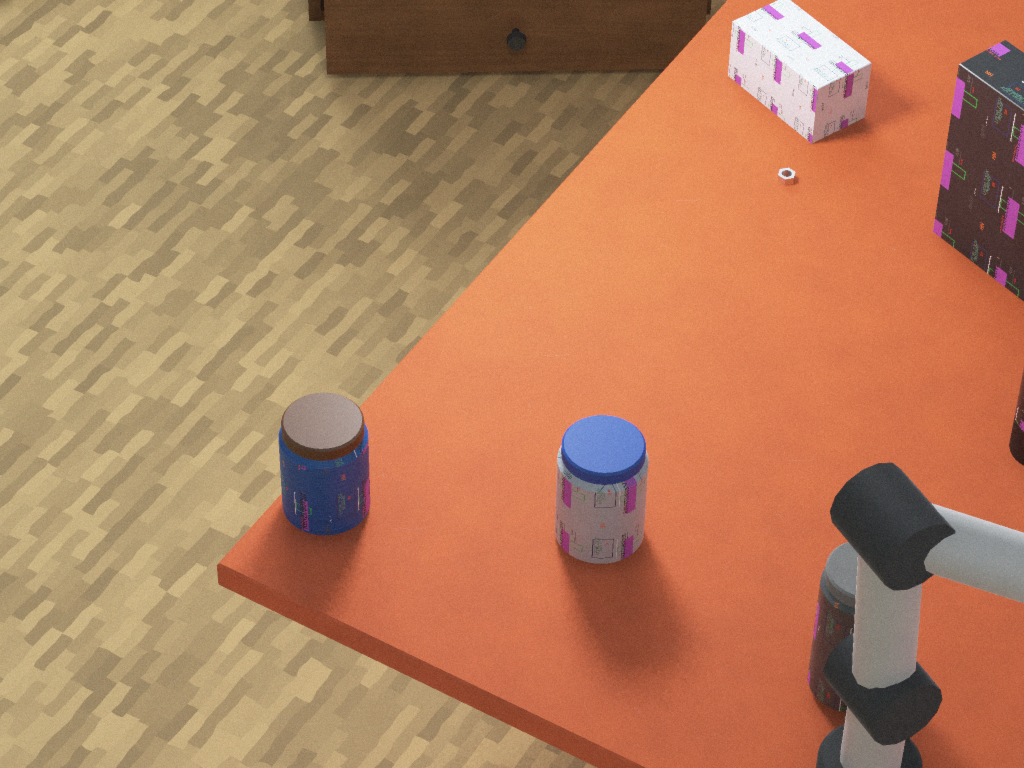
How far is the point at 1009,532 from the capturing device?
219.1cm

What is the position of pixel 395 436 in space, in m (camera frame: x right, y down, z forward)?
(-0.108, 0.049, 2.708)

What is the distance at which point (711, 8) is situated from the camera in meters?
4.173

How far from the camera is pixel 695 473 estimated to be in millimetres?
2680

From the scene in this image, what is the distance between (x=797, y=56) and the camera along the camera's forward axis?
2.997 meters

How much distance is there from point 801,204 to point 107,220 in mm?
1210

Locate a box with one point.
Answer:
(799, 69)

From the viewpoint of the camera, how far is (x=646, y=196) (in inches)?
116.19

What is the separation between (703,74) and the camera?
309.1cm

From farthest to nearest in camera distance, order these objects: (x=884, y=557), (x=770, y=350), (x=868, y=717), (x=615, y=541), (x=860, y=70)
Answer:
(x=860, y=70) > (x=770, y=350) > (x=615, y=541) > (x=868, y=717) > (x=884, y=557)

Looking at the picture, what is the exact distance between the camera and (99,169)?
390.7 centimetres

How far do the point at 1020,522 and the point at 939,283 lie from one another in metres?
0.318

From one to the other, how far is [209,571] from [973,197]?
105.7 centimetres

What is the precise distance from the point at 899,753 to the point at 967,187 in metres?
0.688

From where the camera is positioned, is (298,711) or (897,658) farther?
(298,711)

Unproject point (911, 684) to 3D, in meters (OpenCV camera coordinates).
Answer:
(0.313, 0.236, 2.297)

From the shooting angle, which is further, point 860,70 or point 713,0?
point 713,0

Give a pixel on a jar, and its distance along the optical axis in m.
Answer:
[324, 464], 2.551 m

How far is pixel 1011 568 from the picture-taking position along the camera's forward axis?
2.179 metres
